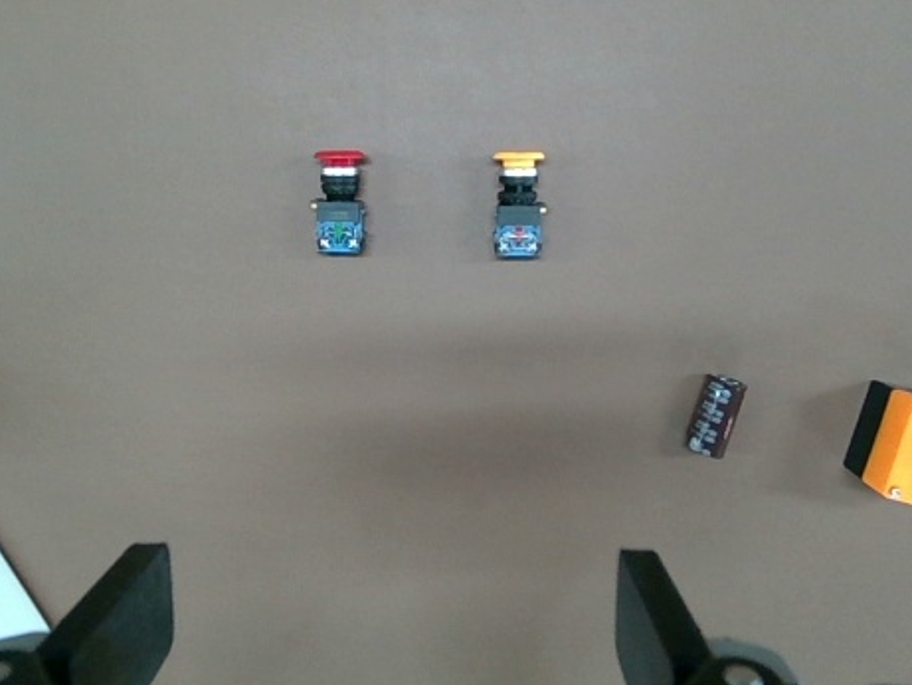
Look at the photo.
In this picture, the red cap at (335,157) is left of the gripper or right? left
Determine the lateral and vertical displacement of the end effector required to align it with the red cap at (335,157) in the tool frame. Move the gripper 73 millimetres left and 111 millimetres up.
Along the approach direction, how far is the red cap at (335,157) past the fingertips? 429 millimetres in the pointing direction.
